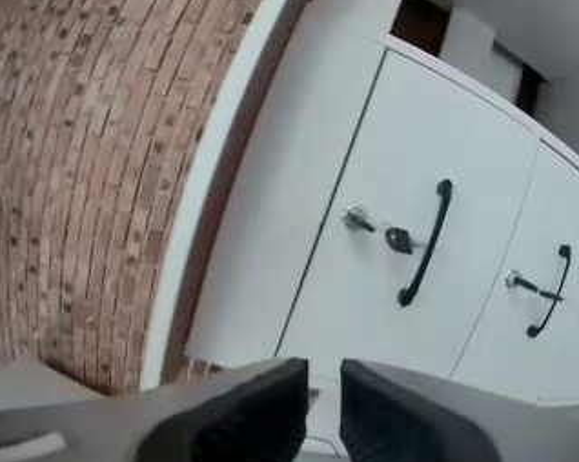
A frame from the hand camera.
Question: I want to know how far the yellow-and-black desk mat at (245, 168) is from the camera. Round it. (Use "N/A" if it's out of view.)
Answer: N/A

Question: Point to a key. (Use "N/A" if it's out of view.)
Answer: (399, 241)

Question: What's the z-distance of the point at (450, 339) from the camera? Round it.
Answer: About 10 in from the camera.

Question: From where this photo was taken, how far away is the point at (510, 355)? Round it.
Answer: The depth is 10 in.

